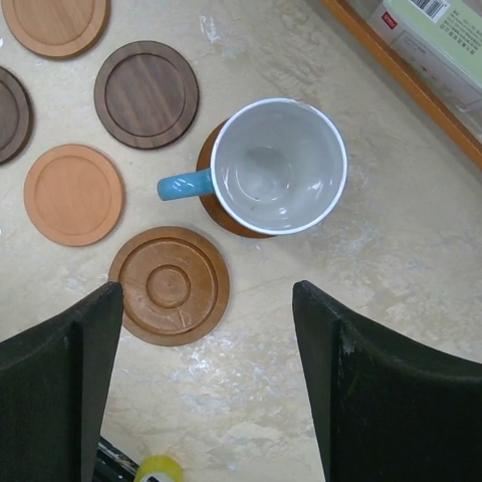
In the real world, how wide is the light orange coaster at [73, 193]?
3.5 inches
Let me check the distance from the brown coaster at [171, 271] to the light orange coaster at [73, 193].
4.4 inches
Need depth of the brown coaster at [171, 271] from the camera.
14.0 inches
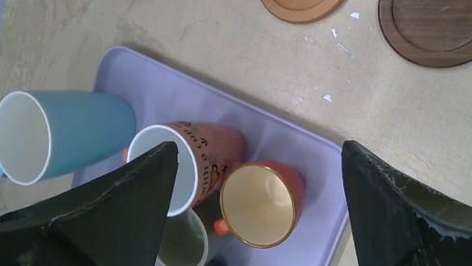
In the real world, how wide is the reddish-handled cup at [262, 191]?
2.6 inches
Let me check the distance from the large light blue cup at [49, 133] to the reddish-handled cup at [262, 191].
7.2 inches
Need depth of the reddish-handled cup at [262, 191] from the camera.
12.3 inches
